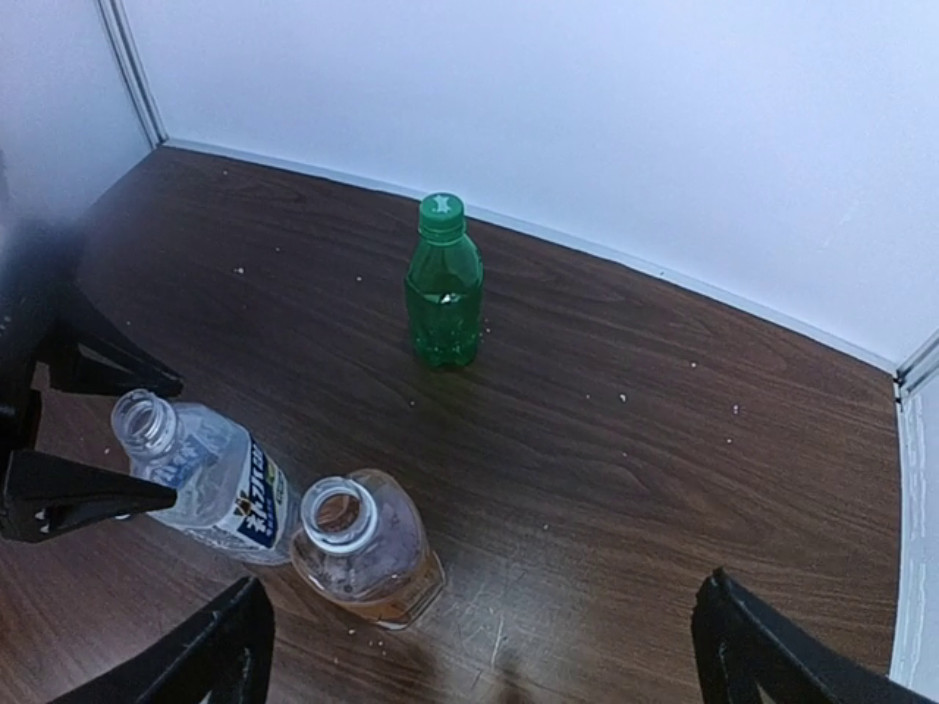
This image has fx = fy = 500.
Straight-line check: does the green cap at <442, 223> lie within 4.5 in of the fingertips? no
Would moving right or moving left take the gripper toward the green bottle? left
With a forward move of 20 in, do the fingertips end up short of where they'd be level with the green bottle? no
